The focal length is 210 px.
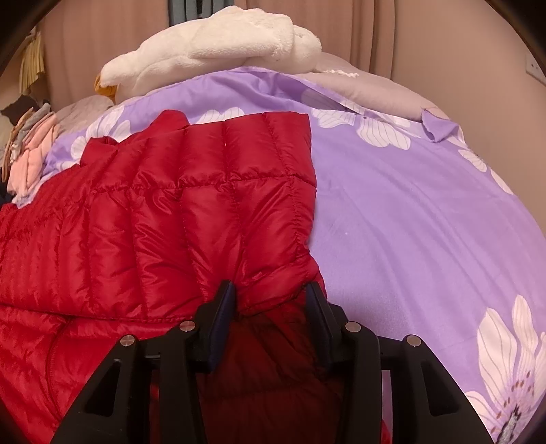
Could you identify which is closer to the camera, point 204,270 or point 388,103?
point 204,270

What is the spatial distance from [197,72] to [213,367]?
1.589ft

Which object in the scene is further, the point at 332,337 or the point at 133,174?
the point at 133,174

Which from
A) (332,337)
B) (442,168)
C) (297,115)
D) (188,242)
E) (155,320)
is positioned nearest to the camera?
(332,337)

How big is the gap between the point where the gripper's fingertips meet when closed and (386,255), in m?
0.081

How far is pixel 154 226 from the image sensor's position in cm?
11.4

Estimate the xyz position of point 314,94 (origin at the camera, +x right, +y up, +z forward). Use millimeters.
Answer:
(72, 239, 297)

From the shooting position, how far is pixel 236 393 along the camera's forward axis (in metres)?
0.078

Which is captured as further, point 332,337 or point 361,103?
point 361,103

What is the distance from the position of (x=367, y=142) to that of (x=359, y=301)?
23.1 cm

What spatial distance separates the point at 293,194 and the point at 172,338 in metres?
0.101

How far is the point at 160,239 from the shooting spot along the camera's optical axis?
4.45 inches

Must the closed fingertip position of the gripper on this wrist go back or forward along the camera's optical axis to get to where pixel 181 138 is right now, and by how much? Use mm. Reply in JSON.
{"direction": "forward", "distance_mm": 25}

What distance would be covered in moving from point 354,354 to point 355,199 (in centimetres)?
13.6

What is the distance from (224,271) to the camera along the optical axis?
115 millimetres

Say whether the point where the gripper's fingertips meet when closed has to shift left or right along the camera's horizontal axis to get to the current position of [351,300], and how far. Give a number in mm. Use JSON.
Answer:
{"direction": "right", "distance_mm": 45}

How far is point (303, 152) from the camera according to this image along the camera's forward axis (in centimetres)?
14.5

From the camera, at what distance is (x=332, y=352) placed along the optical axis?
2.59 inches

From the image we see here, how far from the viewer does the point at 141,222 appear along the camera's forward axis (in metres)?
0.113

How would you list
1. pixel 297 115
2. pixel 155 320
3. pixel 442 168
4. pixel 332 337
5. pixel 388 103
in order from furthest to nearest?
1. pixel 388 103
2. pixel 442 168
3. pixel 297 115
4. pixel 155 320
5. pixel 332 337

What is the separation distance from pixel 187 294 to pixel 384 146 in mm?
293

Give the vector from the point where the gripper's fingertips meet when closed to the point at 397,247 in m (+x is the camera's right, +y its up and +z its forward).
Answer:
(0.090, 0.027, 0.006)

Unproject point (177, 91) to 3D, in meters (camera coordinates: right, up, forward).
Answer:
(-0.180, 0.272, 0.301)

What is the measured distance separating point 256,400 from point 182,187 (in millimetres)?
129

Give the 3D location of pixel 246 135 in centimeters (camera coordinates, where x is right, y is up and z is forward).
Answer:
(-1.9, 7.6, 14.7)

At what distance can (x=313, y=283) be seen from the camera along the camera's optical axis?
0.342 ft

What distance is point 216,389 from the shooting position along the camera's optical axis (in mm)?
78
